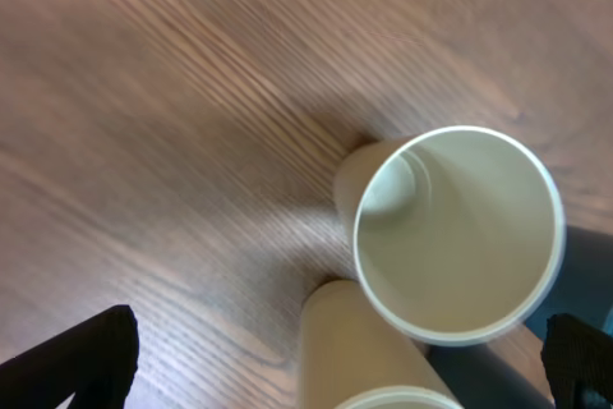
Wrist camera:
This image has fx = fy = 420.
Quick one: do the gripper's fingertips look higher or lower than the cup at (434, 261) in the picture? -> Lower.
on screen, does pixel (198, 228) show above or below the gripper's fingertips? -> Above.
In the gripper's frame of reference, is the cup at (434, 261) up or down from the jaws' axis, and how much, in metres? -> Down by 0.085 meters.
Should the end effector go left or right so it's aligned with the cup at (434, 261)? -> Right.
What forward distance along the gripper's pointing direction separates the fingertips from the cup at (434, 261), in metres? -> 0.137 meters.
